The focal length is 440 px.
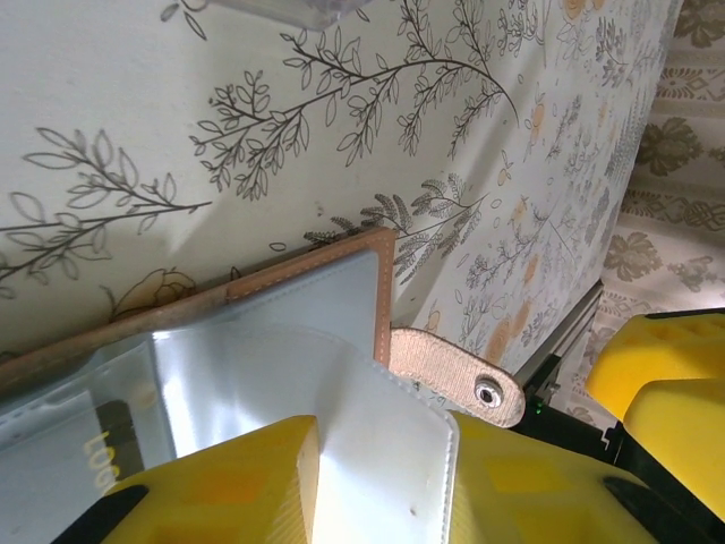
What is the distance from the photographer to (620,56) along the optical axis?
31.0 cm

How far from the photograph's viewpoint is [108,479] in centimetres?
8.1

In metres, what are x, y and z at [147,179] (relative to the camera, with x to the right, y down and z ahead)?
(-0.038, -0.016, 0.077)

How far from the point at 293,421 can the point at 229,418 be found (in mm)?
24

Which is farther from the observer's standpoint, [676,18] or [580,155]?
[676,18]

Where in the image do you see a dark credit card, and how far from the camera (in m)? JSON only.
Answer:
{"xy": [119, 455], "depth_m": 0.082}

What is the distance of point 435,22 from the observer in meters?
0.128

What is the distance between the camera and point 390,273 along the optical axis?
146 millimetres

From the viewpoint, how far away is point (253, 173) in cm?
9.4

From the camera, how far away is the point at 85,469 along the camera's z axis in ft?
0.254

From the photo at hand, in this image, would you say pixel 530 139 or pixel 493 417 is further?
pixel 530 139

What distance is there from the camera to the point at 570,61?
22.9cm

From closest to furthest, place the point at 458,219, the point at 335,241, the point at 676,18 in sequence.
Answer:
the point at 335,241, the point at 458,219, the point at 676,18

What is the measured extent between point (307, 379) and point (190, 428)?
27mm

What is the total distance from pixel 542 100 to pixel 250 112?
0.569ft

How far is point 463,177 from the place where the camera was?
17.2cm

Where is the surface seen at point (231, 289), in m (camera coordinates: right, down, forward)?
(-0.029, 0.004, 0.096)

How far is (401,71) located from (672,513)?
0.113 meters
